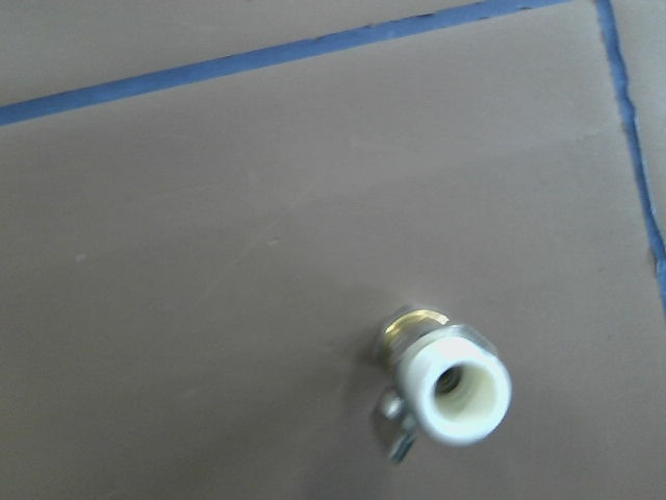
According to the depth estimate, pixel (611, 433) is 27.5 centimeters from the camera.
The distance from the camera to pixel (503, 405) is 17.1 centimeters.
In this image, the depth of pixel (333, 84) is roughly 26.2 centimeters.
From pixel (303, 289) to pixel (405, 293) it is 5.6 centimeters.
